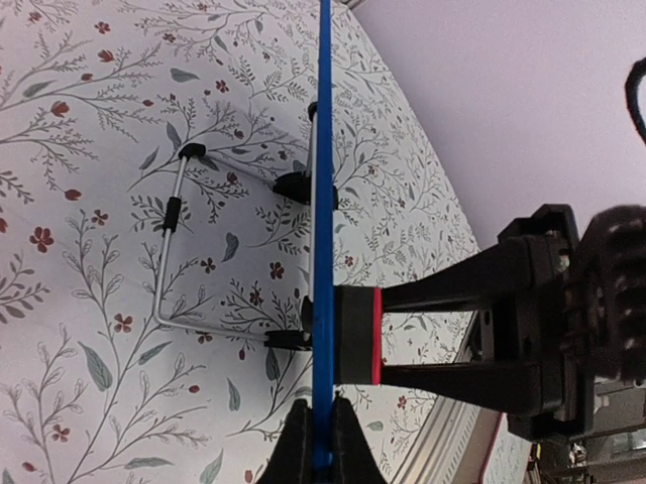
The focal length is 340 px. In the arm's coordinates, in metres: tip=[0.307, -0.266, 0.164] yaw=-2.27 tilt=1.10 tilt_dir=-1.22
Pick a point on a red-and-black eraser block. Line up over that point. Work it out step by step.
Red-and-black eraser block: at (357, 305)
Spot straight below the gripper: (153, 387)
Gap right in the image ≈ 0.020 m
Gap up in the image ≈ 0.037 m
Image right, in the arm's axes = (cos(yaw), sin(yaw)) = (cos(-2.27), sin(-2.27)) = (-0.644, -0.765)
Image up, in the arm's axes = (-sin(yaw), cos(yaw)) = (0.765, -0.644)
Move = gap right * image right + gap up * image up = 0.020 * (-0.644, -0.765) + 0.037 * (0.765, -0.644) = (0.015, -0.039) m
New position = tip + move = (0.307, -0.266) + (0.015, -0.039) = (0.322, -0.305) m
Distance to move = sqrt(0.015^2 + (-0.039)^2) = 0.042 m
Lined up to begin with (within 0.02 m)? 0.042 >= 0.02, so no
